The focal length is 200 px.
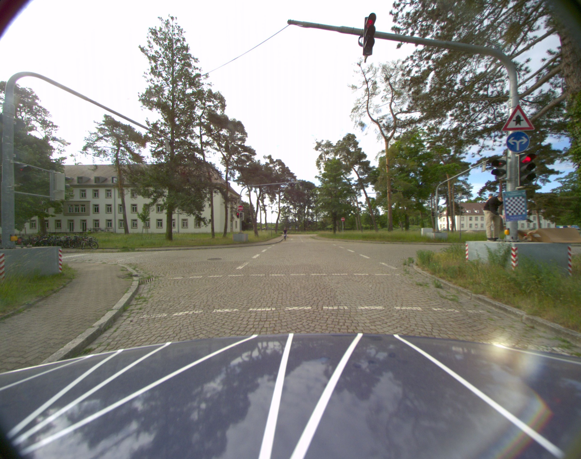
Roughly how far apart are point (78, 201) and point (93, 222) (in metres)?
5.95

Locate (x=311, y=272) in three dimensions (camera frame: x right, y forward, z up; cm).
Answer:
(77, 777, -155)

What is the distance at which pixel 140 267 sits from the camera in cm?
971

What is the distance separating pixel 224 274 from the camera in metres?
7.79

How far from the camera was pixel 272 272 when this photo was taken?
7.97m

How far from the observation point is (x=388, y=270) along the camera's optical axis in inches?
327

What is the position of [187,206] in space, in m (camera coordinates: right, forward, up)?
(-8.91, 17.44, 2.17)

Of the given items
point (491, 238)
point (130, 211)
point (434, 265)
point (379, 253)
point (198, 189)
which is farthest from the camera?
point (130, 211)

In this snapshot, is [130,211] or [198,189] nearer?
[198,189]

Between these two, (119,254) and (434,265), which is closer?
(434,265)

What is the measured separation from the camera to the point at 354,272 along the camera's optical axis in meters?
7.89

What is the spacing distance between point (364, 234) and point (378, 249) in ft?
38.2

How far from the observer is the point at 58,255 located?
6.39 meters

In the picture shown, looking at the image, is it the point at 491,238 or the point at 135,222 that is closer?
the point at 491,238

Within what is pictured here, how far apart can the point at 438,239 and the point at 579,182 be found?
1727cm

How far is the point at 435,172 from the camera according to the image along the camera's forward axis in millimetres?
30881

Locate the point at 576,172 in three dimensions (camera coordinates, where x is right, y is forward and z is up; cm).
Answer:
(895, 640, 186)

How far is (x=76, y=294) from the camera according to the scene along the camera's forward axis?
5.45 meters

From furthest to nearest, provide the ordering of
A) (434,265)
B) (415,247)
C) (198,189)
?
(198,189)
(415,247)
(434,265)

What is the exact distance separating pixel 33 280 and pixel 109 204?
5455 cm

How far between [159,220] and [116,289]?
49689 mm

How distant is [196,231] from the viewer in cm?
4657

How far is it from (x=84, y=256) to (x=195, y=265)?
9648mm
